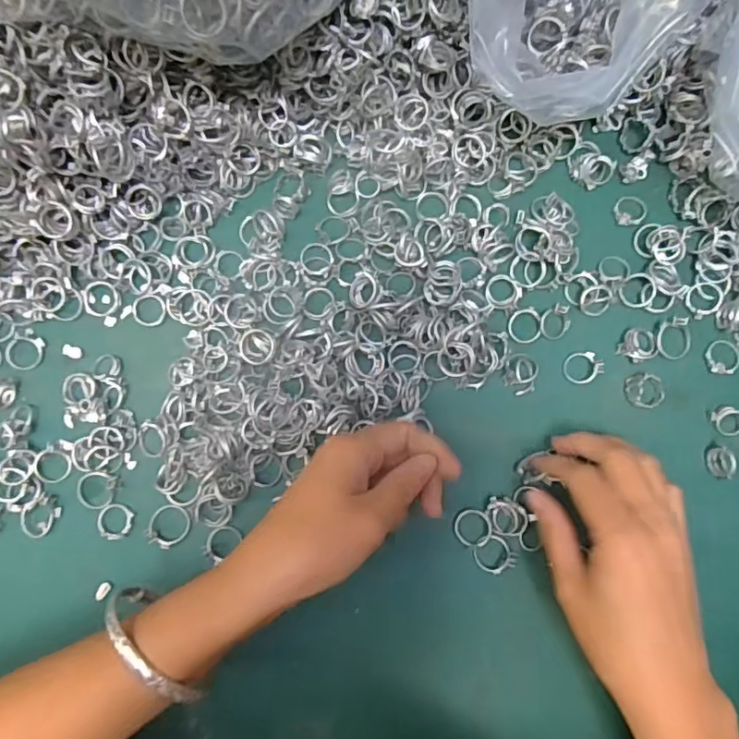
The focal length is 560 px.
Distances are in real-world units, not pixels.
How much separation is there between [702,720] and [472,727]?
0.414 feet

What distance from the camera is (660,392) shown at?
35.0 centimetres

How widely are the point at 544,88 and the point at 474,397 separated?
17.6cm

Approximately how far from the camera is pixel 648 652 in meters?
0.251

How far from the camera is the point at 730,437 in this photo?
13.66 inches

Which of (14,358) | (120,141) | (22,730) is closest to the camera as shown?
(22,730)

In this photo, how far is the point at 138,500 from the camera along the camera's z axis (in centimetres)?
34.2

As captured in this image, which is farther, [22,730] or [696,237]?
[696,237]

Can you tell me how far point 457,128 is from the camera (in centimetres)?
36.1

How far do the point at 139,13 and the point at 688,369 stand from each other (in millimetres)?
358

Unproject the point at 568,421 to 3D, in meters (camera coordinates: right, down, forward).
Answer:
(0.124, 0.033, 0.351)

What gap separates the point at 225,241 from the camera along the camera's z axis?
0.372 meters

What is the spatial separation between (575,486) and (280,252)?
0.741 ft

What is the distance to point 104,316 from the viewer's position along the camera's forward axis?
14.14 inches

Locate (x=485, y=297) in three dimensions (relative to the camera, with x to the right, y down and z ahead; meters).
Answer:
(0.074, -0.046, 0.359)

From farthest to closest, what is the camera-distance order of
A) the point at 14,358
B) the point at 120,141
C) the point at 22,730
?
1. the point at 14,358
2. the point at 120,141
3. the point at 22,730

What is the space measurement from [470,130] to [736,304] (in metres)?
0.203

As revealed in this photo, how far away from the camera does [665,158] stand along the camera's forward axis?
37.2 centimetres

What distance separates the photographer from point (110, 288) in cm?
36.0

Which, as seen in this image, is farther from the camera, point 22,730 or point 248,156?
point 248,156

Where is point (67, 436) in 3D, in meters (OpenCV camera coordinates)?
(-0.186, 0.041, 0.346)

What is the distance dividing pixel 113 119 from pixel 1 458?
21.0 cm

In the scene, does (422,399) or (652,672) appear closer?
(652,672)
